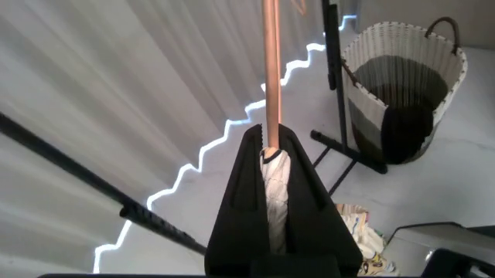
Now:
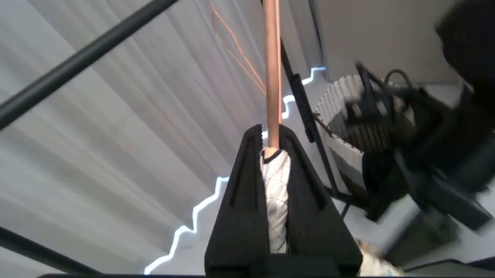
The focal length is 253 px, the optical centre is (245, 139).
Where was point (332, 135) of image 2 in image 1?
[357, 84]
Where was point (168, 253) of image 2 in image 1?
[171, 187]
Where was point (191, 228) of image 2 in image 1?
[196, 167]
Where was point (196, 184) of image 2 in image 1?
[206, 124]
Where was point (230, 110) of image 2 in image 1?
[247, 49]
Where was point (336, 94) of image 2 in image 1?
[366, 41]
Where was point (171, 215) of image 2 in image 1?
[177, 151]
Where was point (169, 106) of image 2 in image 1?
[184, 34]
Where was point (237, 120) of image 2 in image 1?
[253, 62]
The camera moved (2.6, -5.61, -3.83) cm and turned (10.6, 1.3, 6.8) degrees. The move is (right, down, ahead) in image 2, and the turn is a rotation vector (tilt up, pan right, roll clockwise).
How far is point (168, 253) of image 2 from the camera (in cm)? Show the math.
Match in image 1: (171, 187)
Lens distortion: small
Corrected for the turn = (171, 187) rotated by (-10.6, -1.3, -6.8) degrees = (170, 248)
Disparity in y = 248 - 253 = -5 px, too small to triangulate
Depth by eye ≈ 144.3 cm
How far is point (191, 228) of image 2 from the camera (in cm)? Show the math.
Match in image 1: (196, 167)
Lens distortion: small
Corrected for the turn = (196, 167) rotated by (-10.6, -1.3, -6.8) degrees = (195, 222)
Disparity in y = 222 - 228 = -6 px, too small to triangulate
Depth by eye ≈ 152.6 cm
